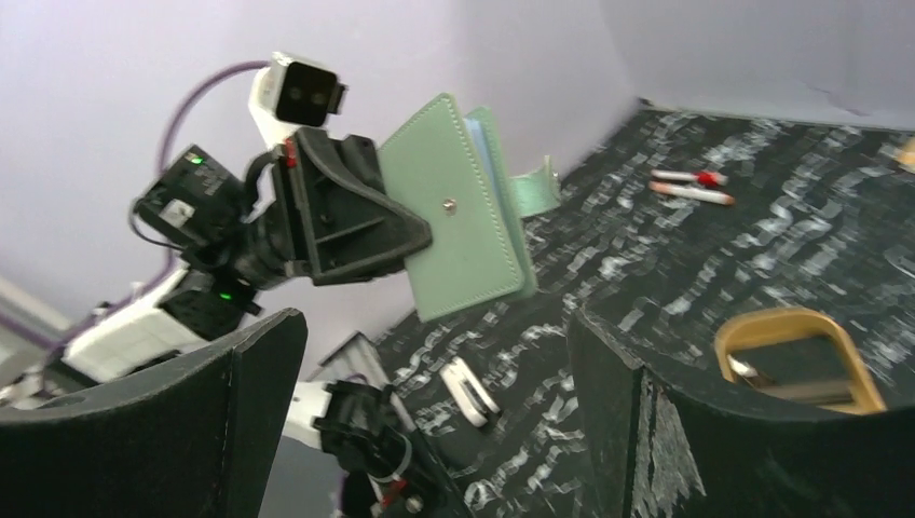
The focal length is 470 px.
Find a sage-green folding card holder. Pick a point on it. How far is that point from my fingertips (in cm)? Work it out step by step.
Where the fingertips would meet: at (433, 319), depth ≈ 14.9 cm
Sage-green folding card holder: at (449, 182), depth ≈ 24.3 cm
Forward = object depth − fingertip depth = 24.3 − 14.9 = 9.4 cm
Right of the fingertips ≈ 0.3 cm
Down from the fingertips ≈ -6.0 cm
Straight-line distance = √(forward² + right² + down²) = √(9.4² + 0.3² + (-6.0)²) = 11.2 cm
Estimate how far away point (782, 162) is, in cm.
64.5
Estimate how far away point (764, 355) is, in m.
0.452
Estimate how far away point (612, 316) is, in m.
0.611
